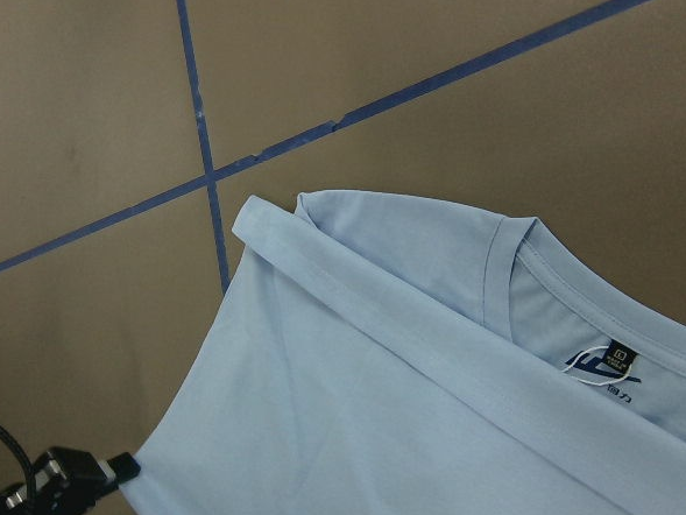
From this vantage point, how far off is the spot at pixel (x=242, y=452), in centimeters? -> Around 42.8 cm.
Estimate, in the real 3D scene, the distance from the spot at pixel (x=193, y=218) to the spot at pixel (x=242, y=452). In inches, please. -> It's about 7.9 in.
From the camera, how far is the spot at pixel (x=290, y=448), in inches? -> Estimated at 16.0 in.
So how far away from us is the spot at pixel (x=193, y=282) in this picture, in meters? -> Depth: 0.469 m.
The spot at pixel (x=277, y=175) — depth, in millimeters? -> Close to 435 mm.
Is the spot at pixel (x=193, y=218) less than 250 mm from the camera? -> no
